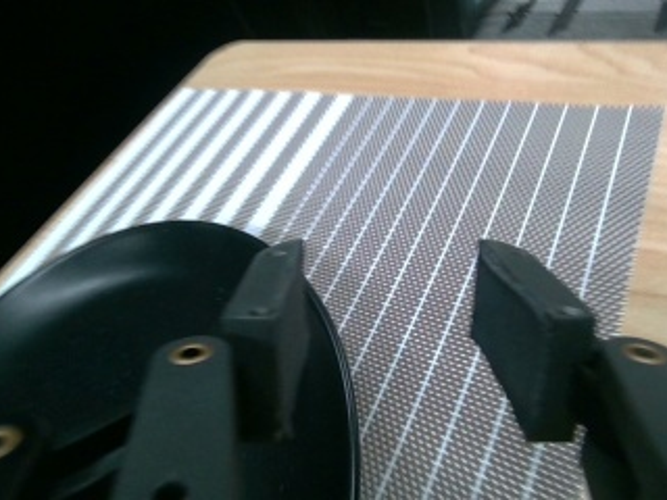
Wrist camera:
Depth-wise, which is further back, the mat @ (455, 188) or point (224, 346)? Probably the mat @ (455, 188).
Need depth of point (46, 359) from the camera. Its depth is about 8.1 in.
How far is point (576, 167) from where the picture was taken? Estimated at 7.0 in.
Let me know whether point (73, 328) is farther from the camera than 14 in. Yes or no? No.
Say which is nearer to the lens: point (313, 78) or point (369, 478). Point (369, 478) is nearer the lens.
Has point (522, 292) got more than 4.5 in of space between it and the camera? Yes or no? No.
